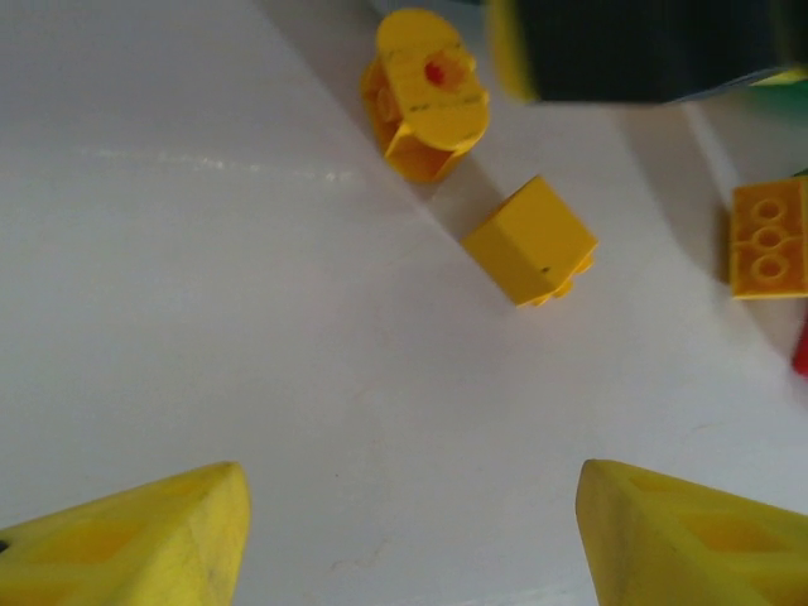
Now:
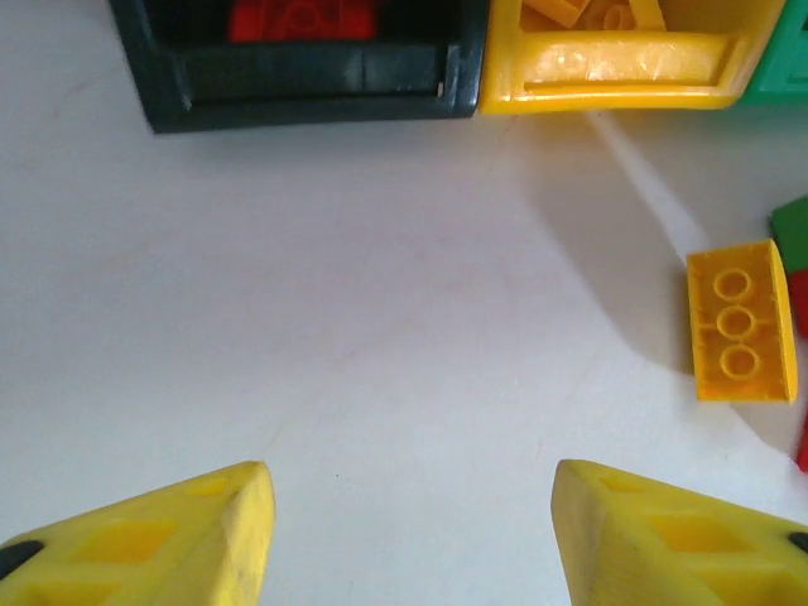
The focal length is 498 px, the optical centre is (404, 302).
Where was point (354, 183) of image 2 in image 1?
[488, 75]
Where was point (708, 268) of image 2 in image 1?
[749, 198]
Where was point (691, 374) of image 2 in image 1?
[726, 280]
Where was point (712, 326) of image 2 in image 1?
[748, 242]
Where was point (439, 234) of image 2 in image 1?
[549, 130]
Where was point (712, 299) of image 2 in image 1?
[750, 222]
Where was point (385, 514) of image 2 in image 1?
[493, 331]
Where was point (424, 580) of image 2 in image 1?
[519, 388]
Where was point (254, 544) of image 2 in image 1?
on the gripper
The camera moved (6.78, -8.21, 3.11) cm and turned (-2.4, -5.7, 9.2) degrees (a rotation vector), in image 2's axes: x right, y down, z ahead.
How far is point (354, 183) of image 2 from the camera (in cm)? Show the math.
Same point in image 1: (488, 75)
Lens distortion: small
Without the rotation = (488, 75) rotated by (2.4, 5.7, -9.2) degrees = (501, 30)
Disparity in y = 30 - 183 = -153 px
Pixels from centre = 30 - 302 = -272 px
Depth = (focal length * move down - pixels from centre * move ahead) / disparity = (498 * (-8.21) - (-272) * 3.11) / (-153) = (-4088.58 - (-845.92)) / (-153) = -3242.66 / (-153) = 21.2 cm
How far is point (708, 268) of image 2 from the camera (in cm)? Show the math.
Same point in image 1: (749, 198)
Lens distortion: small
Without the rotation = (749, 198) rotated by (2.4, 5.7, -9.2) degrees = (807, 104)
Disparity in y = 104 - 268 = -164 px
Pixels from centre = 104 - 302 = -198 px
Depth = (focal length * move down - pixels from centre * move ahead) / disparity = (498 * (-8.21) - (-198) * 3.11) / (-164) = (-4088.58 - (-615.78)) / (-164) = -3472.8 / (-164) = 21.2 cm
